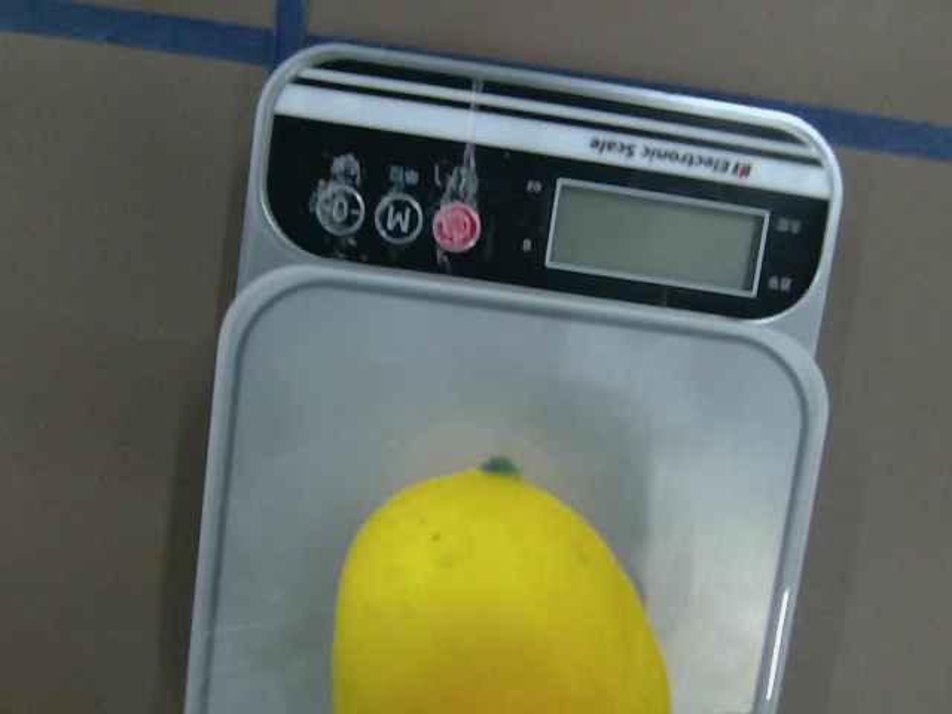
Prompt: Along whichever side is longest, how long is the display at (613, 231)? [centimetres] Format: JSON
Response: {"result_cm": 5.2}

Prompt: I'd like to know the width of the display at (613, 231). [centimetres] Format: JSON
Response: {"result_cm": 2.1}

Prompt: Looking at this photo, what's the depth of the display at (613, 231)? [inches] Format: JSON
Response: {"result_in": 6.6}

